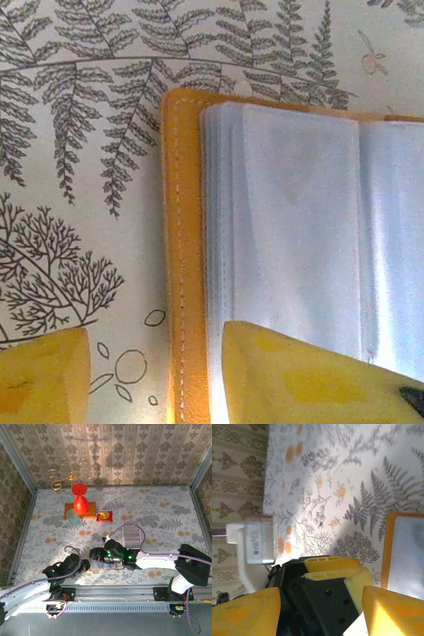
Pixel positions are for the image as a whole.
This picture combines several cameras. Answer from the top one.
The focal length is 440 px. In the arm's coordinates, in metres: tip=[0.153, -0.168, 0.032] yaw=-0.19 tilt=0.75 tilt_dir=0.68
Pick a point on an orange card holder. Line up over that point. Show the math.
Orange card holder: at (323, 242)
Going straight down, the gripper lands at: (115, 328)
Offset right in the picture: about 0.066 m
Offset up in the picture: about 0.020 m
Picture right, in the arm's axes = (cos(yaw), sin(yaw)) = (cos(-0.19), sin(-0.19)) = (0.982, -0.189)
Picture up, in the arm's axes = (-sin(yaw), cos(yaw)) = (0.189, 0.982)
Move = offset right * picture right + offset up * picture up = 0.066 * (0.982, -0.189) + 0.020 * (0.189, 0.982) = (0.069, 0.007) m
New position = tip + move = (0.153, -0.168) + (0.069, 0.007) = (0.222, -0.161) m
Distance to move = sqrt(0.069^2 + 0.007^2) = 0.069 m
Lined up already (within 0.02 m)? 0.069 >= 0.02, so no
